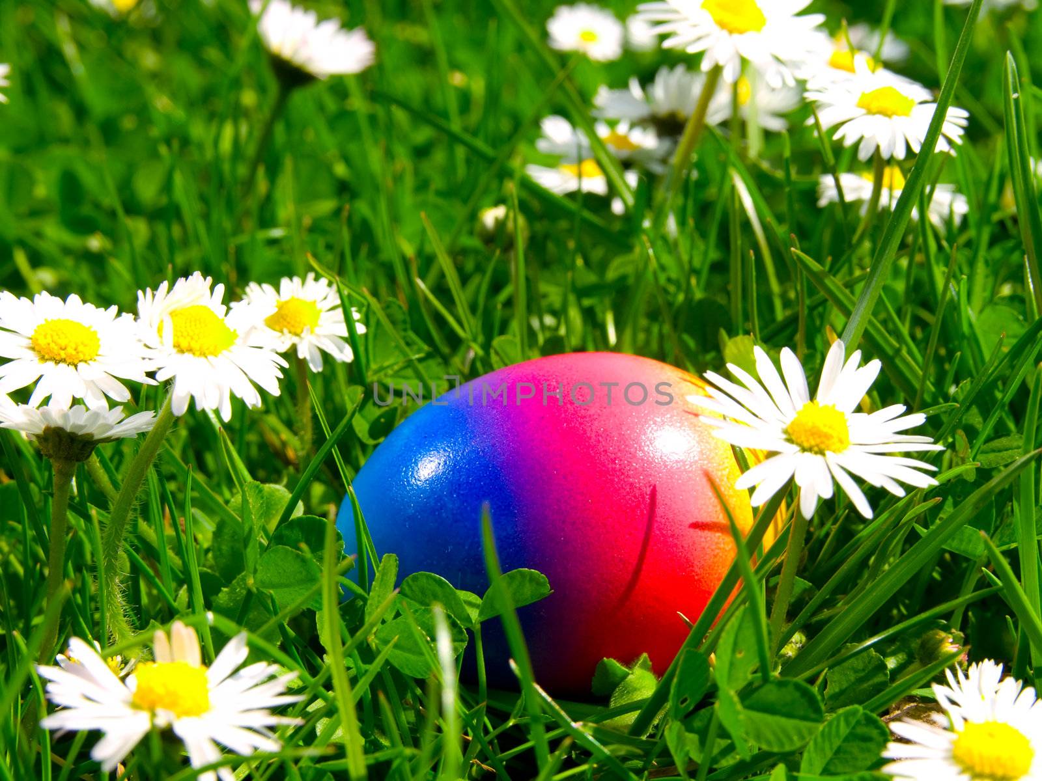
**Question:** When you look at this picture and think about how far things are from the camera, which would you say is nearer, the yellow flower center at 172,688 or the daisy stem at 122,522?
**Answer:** The yellow flower center

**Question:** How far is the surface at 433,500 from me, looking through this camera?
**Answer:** 20.2 cm

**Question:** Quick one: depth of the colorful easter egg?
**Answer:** 19.7 cm

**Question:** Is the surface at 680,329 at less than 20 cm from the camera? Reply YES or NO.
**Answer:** NO

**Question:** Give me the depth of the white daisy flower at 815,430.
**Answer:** 18.2 cm

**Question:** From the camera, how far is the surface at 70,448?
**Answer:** 18.6 cm

